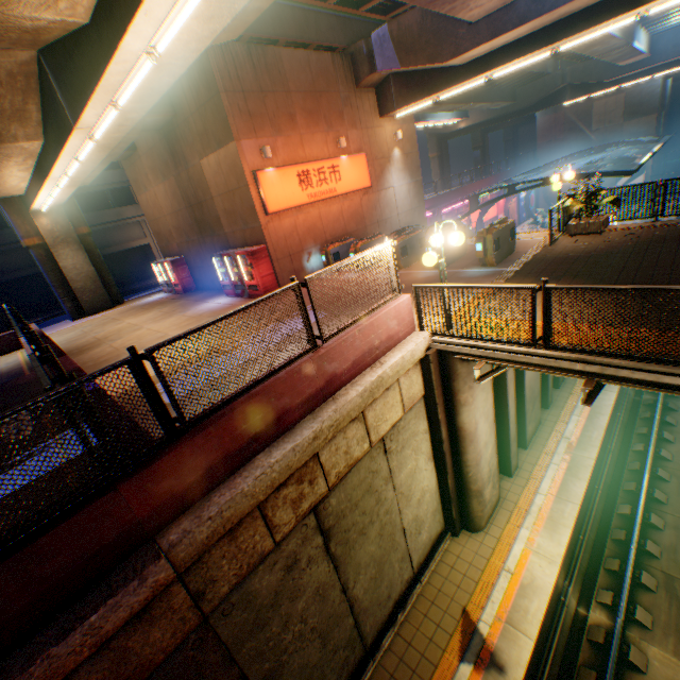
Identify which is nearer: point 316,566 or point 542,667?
point 316,566

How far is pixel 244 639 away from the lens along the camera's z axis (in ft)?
16.7

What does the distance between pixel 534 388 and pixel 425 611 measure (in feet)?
25.1

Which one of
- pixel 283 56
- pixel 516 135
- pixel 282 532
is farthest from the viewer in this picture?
pixel 516 135

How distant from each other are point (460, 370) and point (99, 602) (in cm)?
690

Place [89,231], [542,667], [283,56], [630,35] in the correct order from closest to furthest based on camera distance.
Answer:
[542,667], [283,56], [89,231], [630,35]

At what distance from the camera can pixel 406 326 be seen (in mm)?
7465

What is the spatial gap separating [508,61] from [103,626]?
750 inches

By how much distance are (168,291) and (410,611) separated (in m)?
21.1

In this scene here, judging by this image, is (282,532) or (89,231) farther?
(89,231)

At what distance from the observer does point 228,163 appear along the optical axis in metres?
13.2

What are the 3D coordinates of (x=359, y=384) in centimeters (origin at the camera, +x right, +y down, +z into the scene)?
(36, 81, 621)

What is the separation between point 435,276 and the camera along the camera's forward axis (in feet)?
37.4

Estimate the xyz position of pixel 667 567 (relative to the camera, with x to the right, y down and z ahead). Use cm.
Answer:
(857, 596, 889)

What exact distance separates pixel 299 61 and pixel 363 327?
13.6m

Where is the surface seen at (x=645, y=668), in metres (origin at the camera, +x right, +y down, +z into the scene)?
(6.62, 7.13, 7.37)

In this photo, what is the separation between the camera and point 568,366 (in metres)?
5.71

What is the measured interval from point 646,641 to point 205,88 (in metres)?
20.3

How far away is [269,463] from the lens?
4.84 meters

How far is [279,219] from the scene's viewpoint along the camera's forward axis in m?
14.1

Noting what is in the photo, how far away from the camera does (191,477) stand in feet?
14.4

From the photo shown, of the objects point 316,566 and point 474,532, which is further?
point 474,532

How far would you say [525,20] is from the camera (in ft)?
37.1
